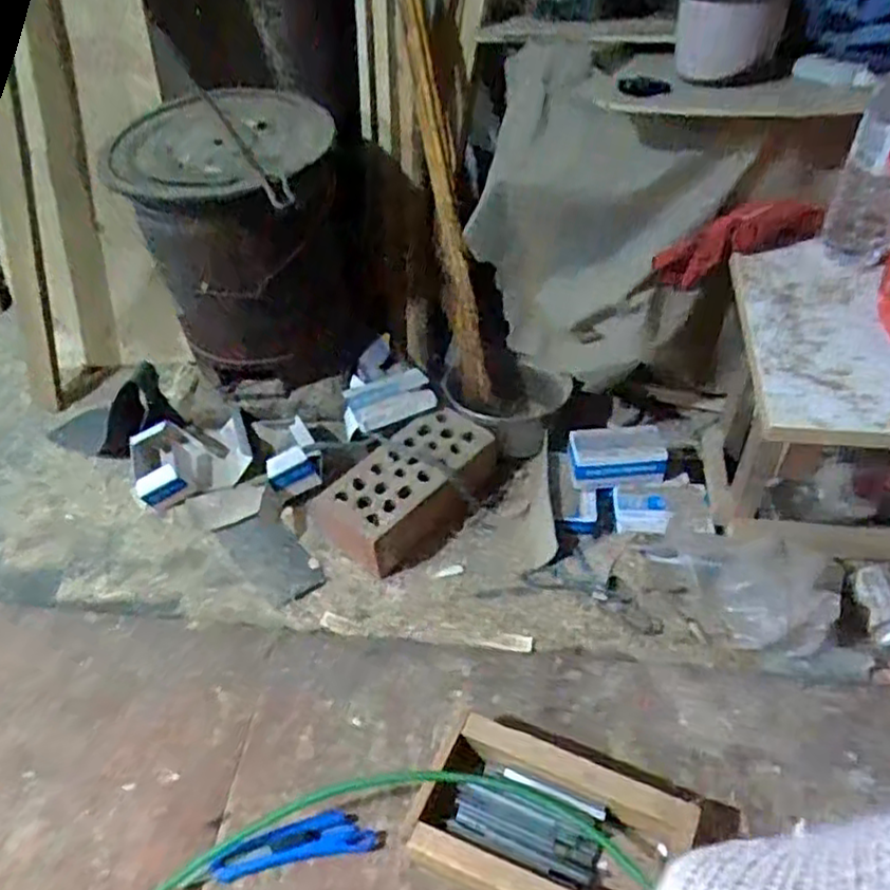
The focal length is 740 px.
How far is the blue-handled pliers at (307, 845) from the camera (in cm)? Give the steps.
Edge pixels: (210, 872), (384, 833)
Physical size across the line of sight ≈ 17.1 cm
Apparent size = √((384 − 210)² + (872 − 833)²) = 178 px
Distance = focal length × physical size / apparent size = 740 × 17.1 / 178 = 71.1 cm
